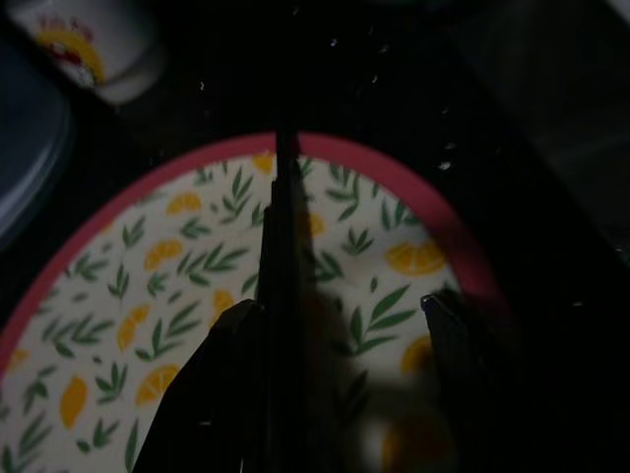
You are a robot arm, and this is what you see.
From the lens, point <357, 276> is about 0.146 m away.
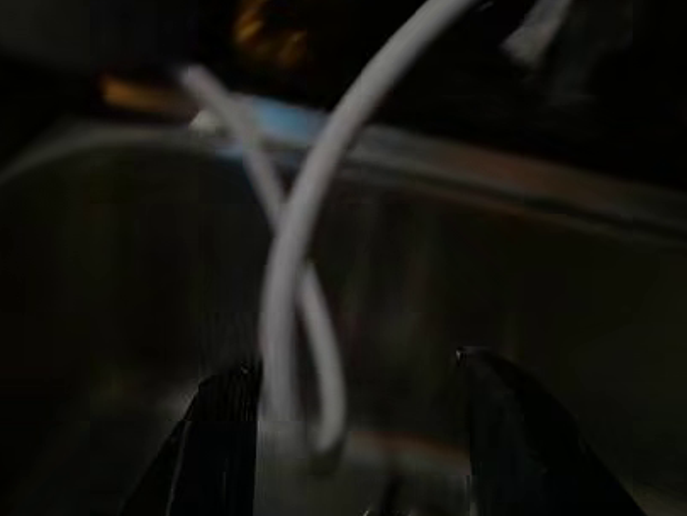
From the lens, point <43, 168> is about 0.310 m away.
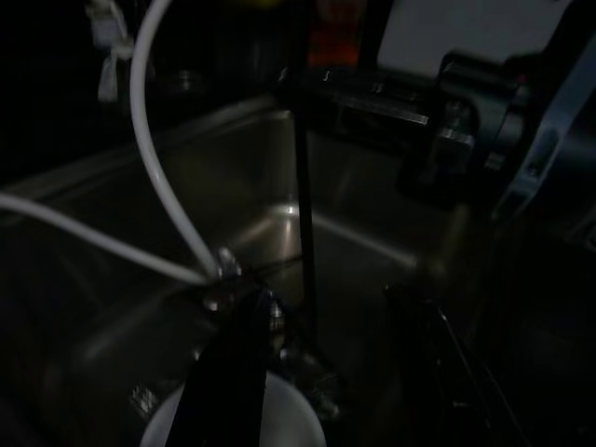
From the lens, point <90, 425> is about 0.346 m away.
